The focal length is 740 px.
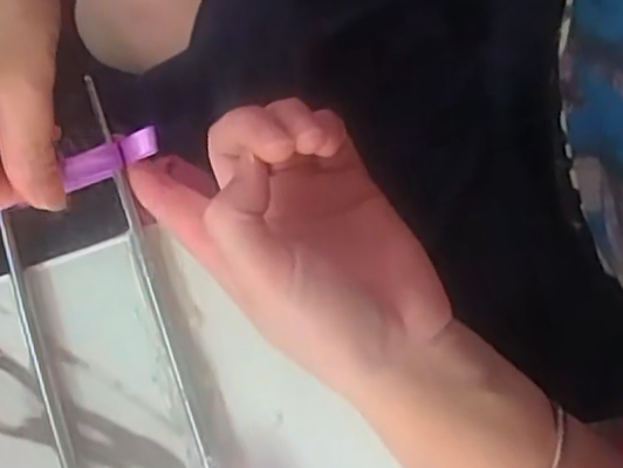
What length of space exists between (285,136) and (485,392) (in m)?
0.115

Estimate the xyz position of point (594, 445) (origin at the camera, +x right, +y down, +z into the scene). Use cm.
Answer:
(10.4, 7.8, 27.8)

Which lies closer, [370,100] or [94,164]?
[94,164]

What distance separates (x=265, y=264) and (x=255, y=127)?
0.047m

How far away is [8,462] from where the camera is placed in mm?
284

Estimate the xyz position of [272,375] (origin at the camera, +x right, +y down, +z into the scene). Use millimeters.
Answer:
(-15, 56, 294)

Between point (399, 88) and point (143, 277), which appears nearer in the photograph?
point (143, 277)

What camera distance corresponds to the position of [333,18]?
16.41 inches

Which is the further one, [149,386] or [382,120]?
[382,120]

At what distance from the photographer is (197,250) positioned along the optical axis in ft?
0.932

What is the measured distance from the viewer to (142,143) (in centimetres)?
29.9

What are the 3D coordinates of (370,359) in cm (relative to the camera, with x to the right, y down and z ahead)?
(2.0, 4.3, 25.4)

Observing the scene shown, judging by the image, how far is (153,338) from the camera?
0.292 m

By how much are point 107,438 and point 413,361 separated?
122 mm

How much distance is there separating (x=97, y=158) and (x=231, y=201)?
3.22 inches

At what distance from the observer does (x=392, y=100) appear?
1.404 feet

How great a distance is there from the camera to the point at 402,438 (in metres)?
0.267

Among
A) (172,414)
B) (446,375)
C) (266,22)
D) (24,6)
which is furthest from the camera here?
(266,22)

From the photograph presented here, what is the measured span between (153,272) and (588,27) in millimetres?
189

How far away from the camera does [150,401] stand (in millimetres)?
291

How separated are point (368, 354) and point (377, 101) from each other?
21.0cm

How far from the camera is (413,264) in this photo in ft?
0.914

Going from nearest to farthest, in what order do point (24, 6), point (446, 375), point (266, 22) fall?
point (24, 6), point (446, 375), point (266, 22)
